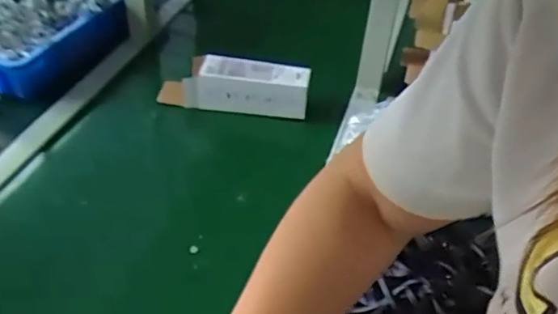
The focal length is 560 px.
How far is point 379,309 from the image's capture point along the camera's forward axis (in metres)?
0.567

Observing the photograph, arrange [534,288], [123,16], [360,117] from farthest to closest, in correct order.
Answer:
[123,16] > [360,117] > [534,288]

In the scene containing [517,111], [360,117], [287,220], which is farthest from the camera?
[360,117]

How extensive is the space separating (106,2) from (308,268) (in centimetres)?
82.3

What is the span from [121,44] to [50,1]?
0.154 metres

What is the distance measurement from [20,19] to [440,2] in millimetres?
757

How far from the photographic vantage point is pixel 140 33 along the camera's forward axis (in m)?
1.163

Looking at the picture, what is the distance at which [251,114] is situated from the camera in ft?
3.034

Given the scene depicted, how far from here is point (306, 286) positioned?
1.289 feet

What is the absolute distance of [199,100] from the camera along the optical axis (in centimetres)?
92.0

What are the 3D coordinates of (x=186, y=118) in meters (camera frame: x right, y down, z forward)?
(-0.153, -0.063, 0.919)

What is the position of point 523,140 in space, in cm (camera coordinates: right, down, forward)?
(11.5, -0.8, 26.2)

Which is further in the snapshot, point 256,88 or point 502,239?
point 256,88

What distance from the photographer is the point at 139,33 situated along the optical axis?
3.816 feet

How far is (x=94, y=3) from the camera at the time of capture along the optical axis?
103.1cm

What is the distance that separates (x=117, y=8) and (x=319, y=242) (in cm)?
81.9

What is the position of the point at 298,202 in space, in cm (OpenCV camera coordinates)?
(1.5, 3.4, 41.5)

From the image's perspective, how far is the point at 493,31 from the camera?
0.862ft

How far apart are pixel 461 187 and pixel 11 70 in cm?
79.5

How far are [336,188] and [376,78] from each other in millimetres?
593

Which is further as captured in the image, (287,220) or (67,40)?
(67,40)

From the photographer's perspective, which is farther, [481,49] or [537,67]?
[481,49]

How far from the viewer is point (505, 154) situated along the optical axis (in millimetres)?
274
